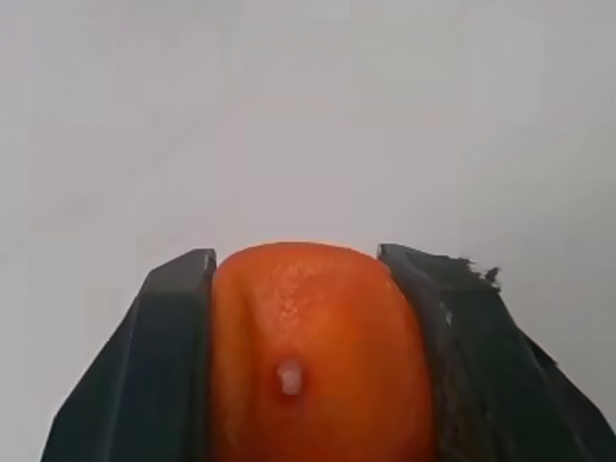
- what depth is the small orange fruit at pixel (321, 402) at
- approximately 7.3 cm
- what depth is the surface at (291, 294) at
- approximately 8.2 cm
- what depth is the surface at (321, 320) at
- approximately 7.9 cm
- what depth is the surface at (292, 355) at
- approximately 7.6 cm
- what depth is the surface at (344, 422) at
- approximately 7.2 cm
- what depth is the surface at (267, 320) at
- approximately 7.9 cm
